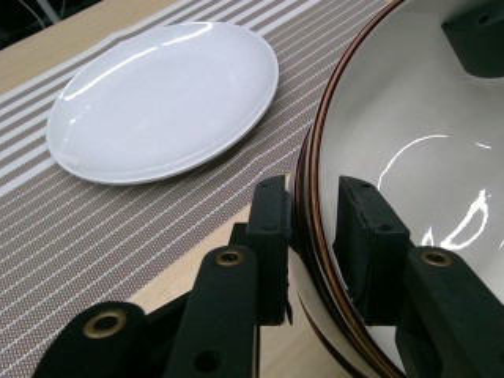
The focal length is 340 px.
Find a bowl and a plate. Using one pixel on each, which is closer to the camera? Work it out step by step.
Bowl: at (460, 158), depth ≈ 13.8 cm
Plate: at (163, 98), depth ≈ 30.3 cm
Comparison: 13.8 < 30.3
Answer: bowl
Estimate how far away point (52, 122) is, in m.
0.289
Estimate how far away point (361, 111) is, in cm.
11.6
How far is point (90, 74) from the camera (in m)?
0.324
